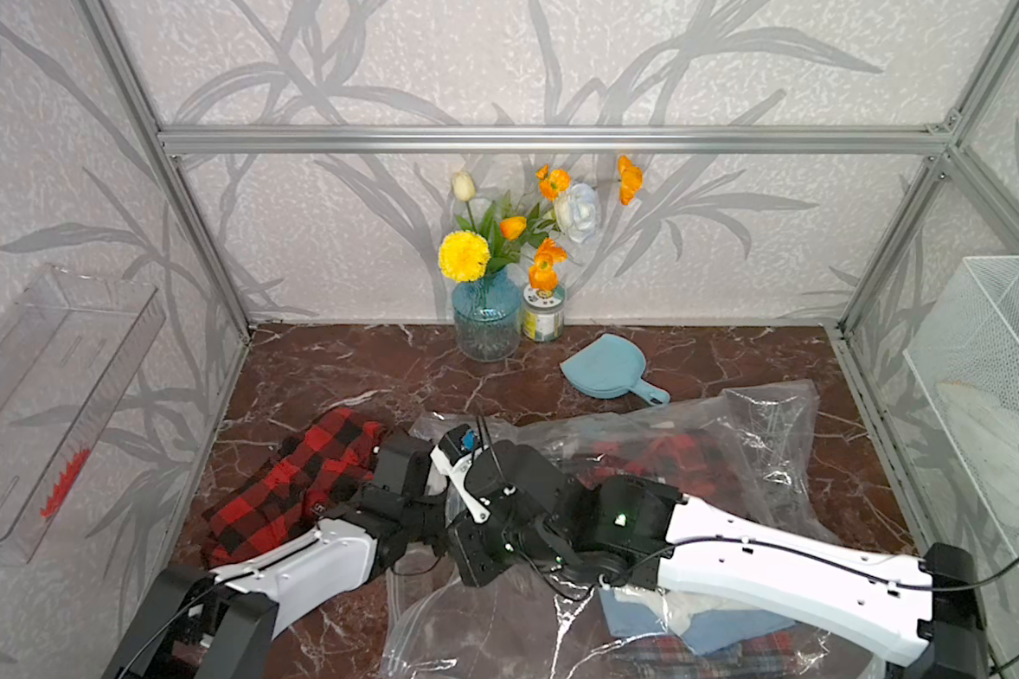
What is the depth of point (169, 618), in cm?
45.6
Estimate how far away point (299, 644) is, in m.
0.856
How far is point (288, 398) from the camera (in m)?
1.124
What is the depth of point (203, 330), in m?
1.147
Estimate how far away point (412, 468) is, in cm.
71.5
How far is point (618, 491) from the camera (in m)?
0.519
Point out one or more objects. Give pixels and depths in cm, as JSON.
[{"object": "blue glass flower vase", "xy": [489, 329], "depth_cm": 111.4}, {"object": "small white lidded jar", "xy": [543, 323], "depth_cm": 117.7}]
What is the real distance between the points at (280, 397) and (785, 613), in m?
0.908
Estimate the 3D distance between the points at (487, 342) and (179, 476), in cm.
56.5
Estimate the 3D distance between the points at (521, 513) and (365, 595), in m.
0.476
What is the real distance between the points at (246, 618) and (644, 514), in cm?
30.4
